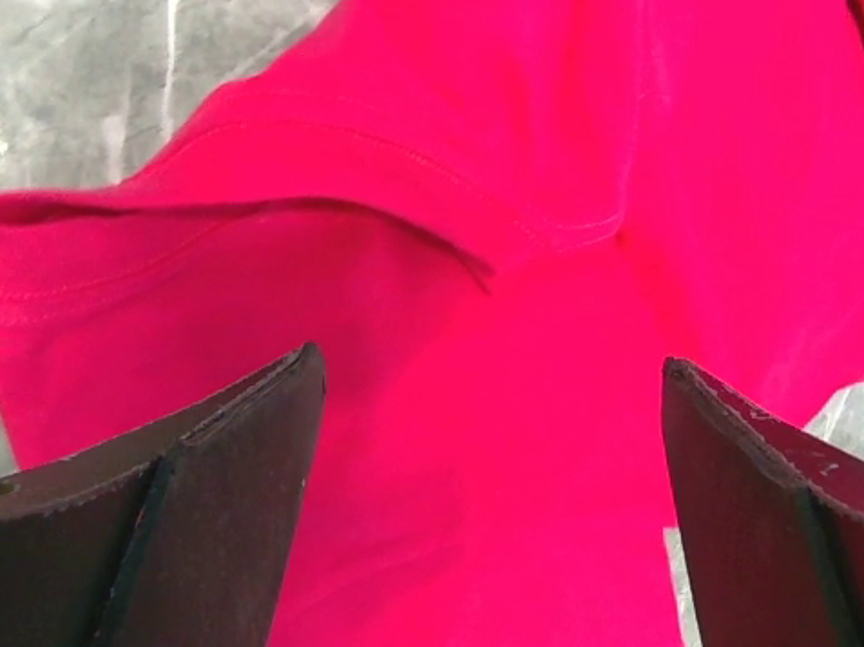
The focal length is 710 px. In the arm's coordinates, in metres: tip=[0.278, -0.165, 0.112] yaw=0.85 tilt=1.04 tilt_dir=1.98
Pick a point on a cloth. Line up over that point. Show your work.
Cloth: pixel (616, 125)
Going straight down, the gripper lands at: (327, 341)
Offset right in the image ≈ 0.086 m
Offset up in the image ≈ 0.074 m
Image right, in the arm's axes = (cos(yaw), sin(yaw)) = (cos(0.85), sin(0.85)) = (0.660, 0.751)
Image up, in the arm's axes = (-sin(yaw), cos(yaw)) = (-0.751, 0.660)
Move = offset right × image right + offset up × image up = 0.086 × (0.660, 0.751) + 0.074 × (-0.751, 0.660) = (0.001, 0.113) m
Target = tip + move = (0.278, -0.165) + (0.001, 0.113) = (0.279, -0.052) m
Length of the move = √(0.001² + 0.113²) = 0.113 m
Lined up to begin with (within 0.02 m)? 0.113 ≥ 0.02, so no
